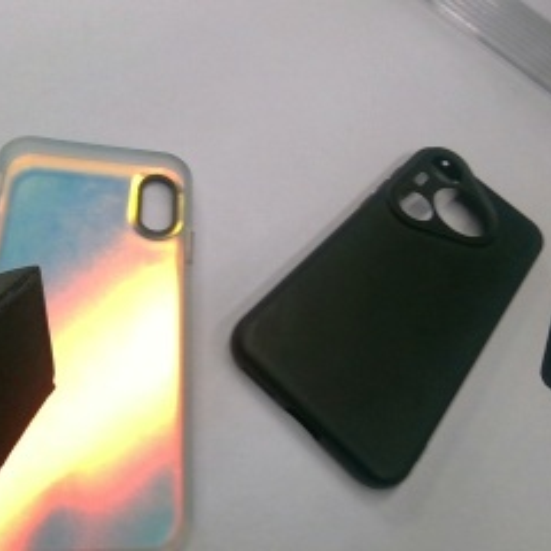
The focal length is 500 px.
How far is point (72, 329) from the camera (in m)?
0.17
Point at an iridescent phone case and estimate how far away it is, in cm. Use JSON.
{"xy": [86, 490], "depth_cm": 14.7}
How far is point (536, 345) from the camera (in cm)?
22.1
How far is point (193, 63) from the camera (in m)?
0.26
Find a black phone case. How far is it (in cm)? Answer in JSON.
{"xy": [359, 340], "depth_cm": 18.6}
